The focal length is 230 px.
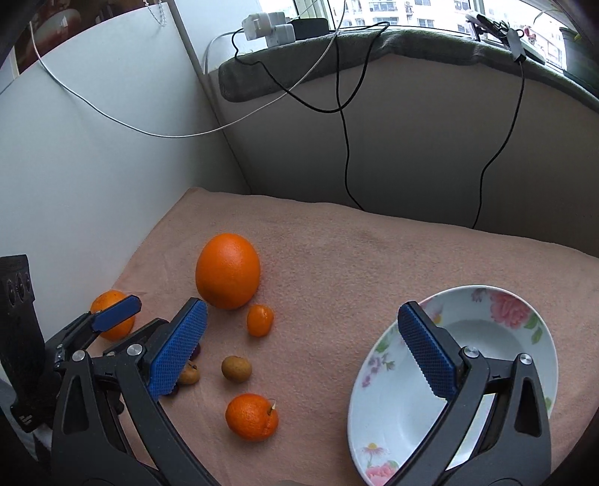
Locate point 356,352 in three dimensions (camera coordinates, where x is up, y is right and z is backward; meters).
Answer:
(-0.095, 0.046, -0.168)

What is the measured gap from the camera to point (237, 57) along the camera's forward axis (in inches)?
11.94

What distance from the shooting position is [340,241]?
0.801 feet

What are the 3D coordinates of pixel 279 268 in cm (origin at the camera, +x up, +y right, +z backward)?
(-3.4, -2.3, -24.1)

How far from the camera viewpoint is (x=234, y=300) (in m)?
0.201

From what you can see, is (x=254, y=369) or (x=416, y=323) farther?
(x=254, y=369)

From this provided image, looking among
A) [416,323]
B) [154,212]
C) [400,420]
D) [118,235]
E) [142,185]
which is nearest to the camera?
[416,323]

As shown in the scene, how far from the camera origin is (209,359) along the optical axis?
19.3 centimetres

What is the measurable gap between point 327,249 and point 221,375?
16.7 centimetres

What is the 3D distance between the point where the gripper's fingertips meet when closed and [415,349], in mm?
68

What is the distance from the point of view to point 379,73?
0.236 m

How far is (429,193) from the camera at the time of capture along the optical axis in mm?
338

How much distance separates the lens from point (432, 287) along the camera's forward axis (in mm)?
185

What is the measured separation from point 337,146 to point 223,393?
0.371 m

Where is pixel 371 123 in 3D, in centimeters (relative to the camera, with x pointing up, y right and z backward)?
(16.6, 10.3, -29.8)

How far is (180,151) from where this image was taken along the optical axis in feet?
1.199

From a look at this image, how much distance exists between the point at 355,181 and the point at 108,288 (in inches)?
18.28

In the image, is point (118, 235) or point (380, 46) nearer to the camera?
point (380, 46)

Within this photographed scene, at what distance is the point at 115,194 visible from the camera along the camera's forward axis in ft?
0.877

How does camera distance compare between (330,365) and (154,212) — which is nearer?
(330,365)

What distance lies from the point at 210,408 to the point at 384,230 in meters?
0.255

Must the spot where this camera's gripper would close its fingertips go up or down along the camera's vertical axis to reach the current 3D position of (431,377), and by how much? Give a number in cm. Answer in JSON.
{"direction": "down", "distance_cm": 1.9}

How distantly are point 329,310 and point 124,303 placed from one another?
197 millimetres

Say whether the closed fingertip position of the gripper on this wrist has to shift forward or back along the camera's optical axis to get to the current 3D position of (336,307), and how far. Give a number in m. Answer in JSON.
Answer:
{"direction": "forward", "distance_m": 0.071}

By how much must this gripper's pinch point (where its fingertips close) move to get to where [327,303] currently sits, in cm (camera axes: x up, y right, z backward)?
(-2.5, 2.3, -7.6)

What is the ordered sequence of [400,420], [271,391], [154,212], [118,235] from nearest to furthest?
[400,420], [271,391], [118,235], [154,212]

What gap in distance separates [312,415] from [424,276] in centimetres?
15.9
